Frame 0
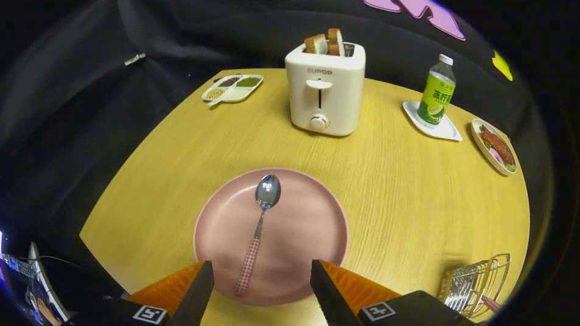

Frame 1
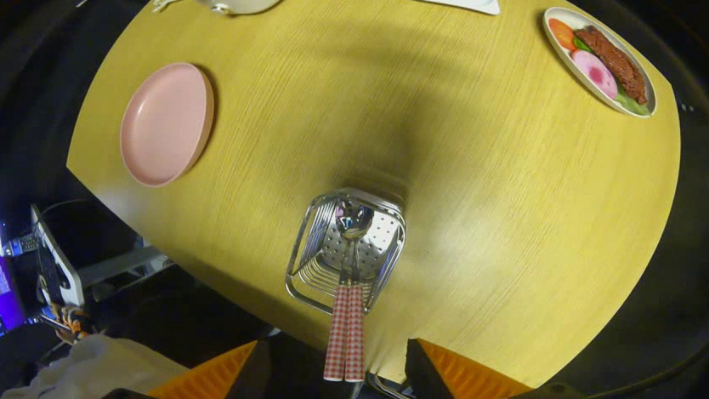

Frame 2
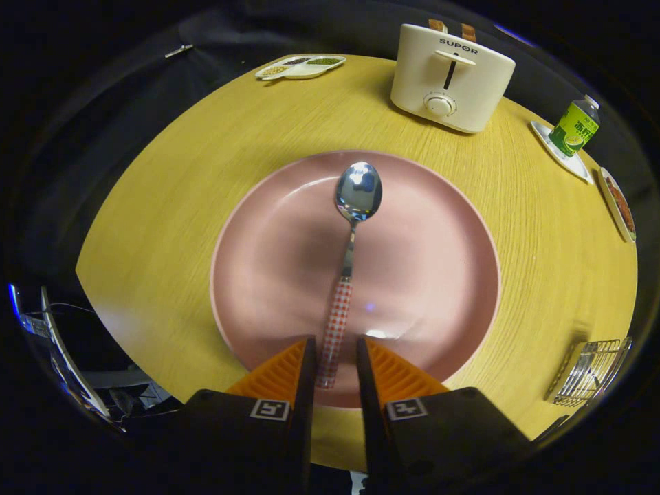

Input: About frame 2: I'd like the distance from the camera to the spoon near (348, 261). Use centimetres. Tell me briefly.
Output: That's 16.0 centimetres.
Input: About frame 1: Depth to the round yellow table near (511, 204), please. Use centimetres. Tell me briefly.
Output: Looks like 26.1 centimetres.
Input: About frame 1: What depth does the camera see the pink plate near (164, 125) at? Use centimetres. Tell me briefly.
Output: The depth is 33.6 centimetres.
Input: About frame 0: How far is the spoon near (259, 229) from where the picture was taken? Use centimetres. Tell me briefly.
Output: Looks like 25.0 centimetres.
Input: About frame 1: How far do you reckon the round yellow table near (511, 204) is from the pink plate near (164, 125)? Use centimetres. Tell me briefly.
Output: Straight line: 47.1 centimetres.
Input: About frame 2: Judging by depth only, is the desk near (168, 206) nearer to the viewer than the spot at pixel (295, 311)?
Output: nope
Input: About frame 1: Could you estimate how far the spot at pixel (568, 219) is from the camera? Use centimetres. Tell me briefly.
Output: The spot at pixel (568, 219) sits about 24.6 centimetres away.
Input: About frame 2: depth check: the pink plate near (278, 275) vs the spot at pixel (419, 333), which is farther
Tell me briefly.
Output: My answer is the pink plate near (278, 275).
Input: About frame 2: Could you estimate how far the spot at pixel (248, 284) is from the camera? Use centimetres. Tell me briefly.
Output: It's 15.8 centimetres away.
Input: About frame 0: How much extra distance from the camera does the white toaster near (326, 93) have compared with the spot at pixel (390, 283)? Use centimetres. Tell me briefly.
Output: About 10.6 centimetres.
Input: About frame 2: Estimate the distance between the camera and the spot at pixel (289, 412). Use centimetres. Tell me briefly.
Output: Roughly 5.8 centimetres.
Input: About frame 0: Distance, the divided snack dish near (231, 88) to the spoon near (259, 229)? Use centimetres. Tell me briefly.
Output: Estimated: 48.5 centimetres.
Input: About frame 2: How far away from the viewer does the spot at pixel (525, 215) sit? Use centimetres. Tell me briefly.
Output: It's 17.1 centimetres away.
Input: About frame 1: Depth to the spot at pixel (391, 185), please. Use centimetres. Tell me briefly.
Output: It's 28.6 centimetres away.
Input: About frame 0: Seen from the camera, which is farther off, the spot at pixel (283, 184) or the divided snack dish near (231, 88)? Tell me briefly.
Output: The divided snack dish near (231, 88) is more distant.
